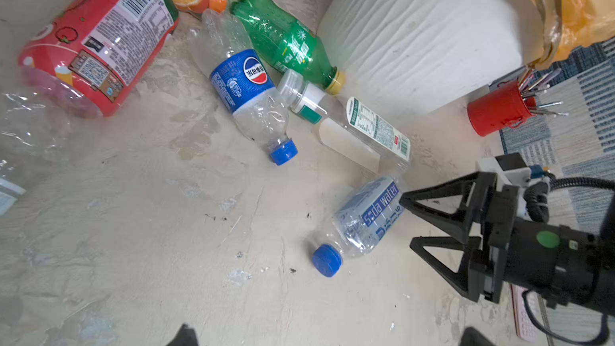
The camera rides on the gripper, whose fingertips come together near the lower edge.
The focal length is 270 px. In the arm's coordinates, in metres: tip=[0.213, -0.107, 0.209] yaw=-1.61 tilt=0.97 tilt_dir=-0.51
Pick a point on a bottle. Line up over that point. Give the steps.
Bottle: pixel (222, 50)
Going straight down, the gripper lands at: (204, 312)
Gap right in the picture ≈ -0.029 m (as if seen from straight overhead; perspective puts the point's pixel right of the landing spot)
Gap up in the picture ≈ 0.223 m
Picture right, in the arm's axes = (cos(yaw), sin(yaw)) = (cos(-1.61), sin(-1.61)) = (-0.039, -0.999)
Picture up, in the arm's axes = (-sin(yaw), cos(yaw)) = (0.999, -0.039)
Move = gap right * picture right + gap up * picture up = -0.029 * (-0.039, -0.999) + 0.223 * (0.999, -0.039) = (0.224, 0.020) m
Target = tip + move = (0.213, -0.107) + (0.224, 0.020) = (0.437, -0.087) m
Length of the move = sqrt(0.224^2 + 0.020^2) = 0.225 m
Already lined up (within 0.02 m)? 0.225 >= 0.02, so no
